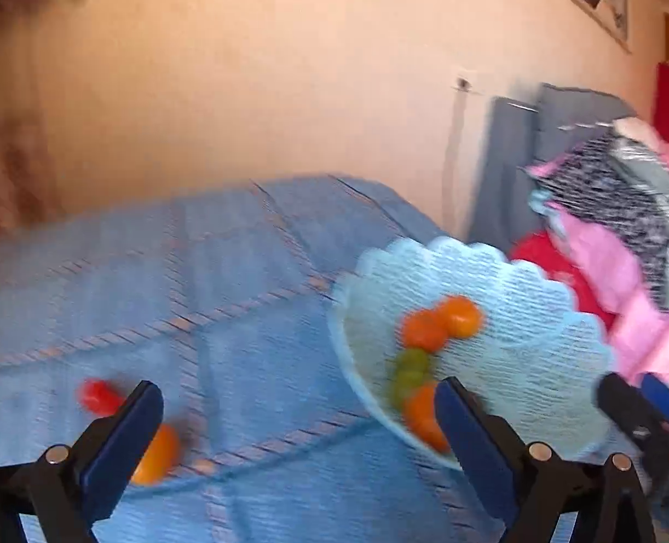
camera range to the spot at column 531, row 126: 122 cm
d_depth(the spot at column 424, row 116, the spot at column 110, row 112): 41 cm
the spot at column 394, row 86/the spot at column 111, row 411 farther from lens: the spot at column 394, row 86
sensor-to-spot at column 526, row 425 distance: 20 cm
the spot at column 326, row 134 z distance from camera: 110 cm
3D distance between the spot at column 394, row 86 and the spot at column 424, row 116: 18 cm
